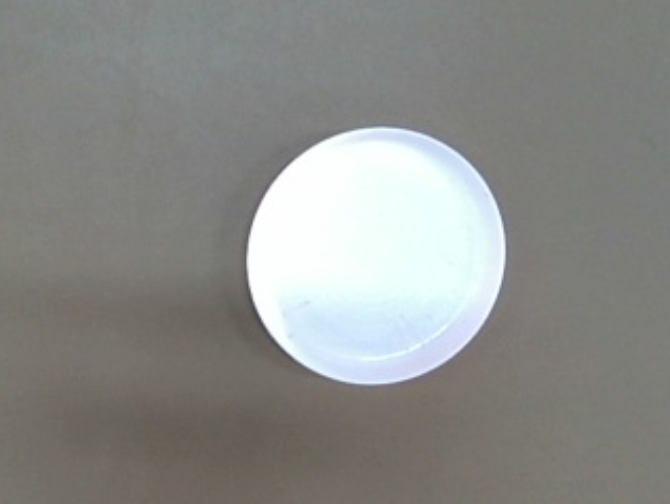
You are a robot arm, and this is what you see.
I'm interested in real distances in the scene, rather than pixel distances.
distance between the point at x=237, y=91 and the point at x=104, y=273: 16.2 cm
distance between the point at x=87, y=57 and the point at x=138, y=239: 13.2 cm
distance between the point at x=60, y=20 and the point at x=481, y=334: 38.3 cm
camera proximity the point at x=656, y=300 vs the point at x=87, y=57: the point at x=87, y=57
the point at x=237, y=91 distance from viewpoint: 58.2 cm
the point at x=481, y=334 depth (from camera): 63.6 cm
depth of the point at x=60, y=20: 55.5 cm
the point at x=104, y=273 observed depth: 58.4 cm
